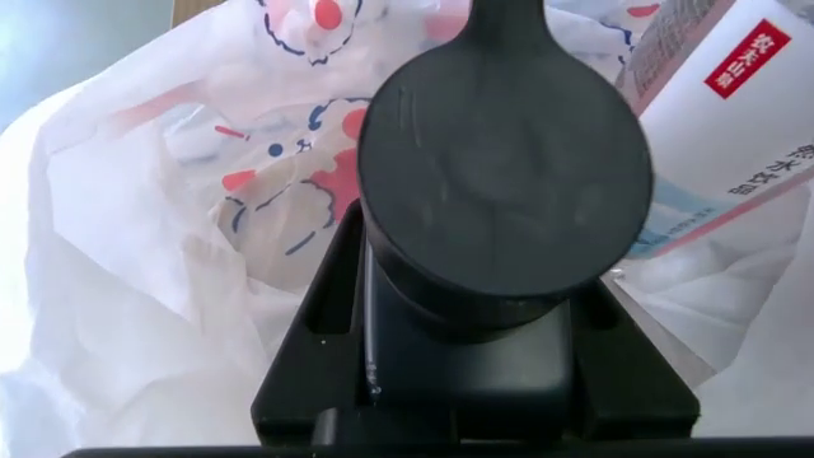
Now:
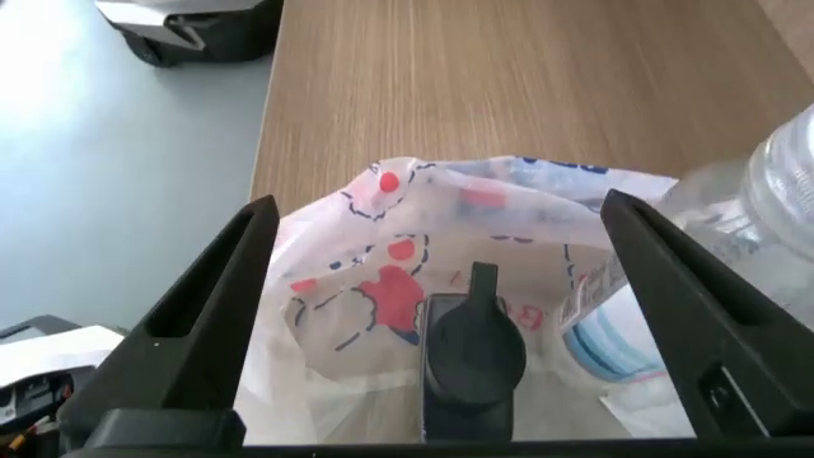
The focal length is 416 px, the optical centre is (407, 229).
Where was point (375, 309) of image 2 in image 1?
[333, 203]
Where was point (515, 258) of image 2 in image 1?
hidden
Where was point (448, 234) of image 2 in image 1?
hidden
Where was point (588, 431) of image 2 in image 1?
hidden
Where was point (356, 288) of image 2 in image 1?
[308, 179]
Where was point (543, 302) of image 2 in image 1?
hidden
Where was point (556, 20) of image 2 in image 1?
out of view
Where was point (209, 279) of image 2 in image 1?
on the gripper
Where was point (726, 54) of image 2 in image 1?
out of view
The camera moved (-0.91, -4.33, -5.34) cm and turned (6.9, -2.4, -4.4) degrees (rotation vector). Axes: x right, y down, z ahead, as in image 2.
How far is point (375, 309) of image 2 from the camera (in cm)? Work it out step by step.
In image 1: (333, 203)
Lens distortion: small
With the camera's turn undone = (333, 203) rotated by (-6.9, 2.4, 4.4) degrees = (351, 248)
Disparity in y = 248 - 309 = -61 px
Pixels from centre = 248 - 229 = 19 px
Depth = (focal length × move down - pixels from centre × move ahead) / disparity = (416 × (-4.33) - 19 × (-5.34)) / (-61) = (-1801.28 - (-101.46)) / (-61) = -1699.82 / (-61) = 27.9 cm
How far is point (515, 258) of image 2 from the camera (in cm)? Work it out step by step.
In image 1: hidden, so can't triangulate
Depth by eye ≈ 26.6 cm
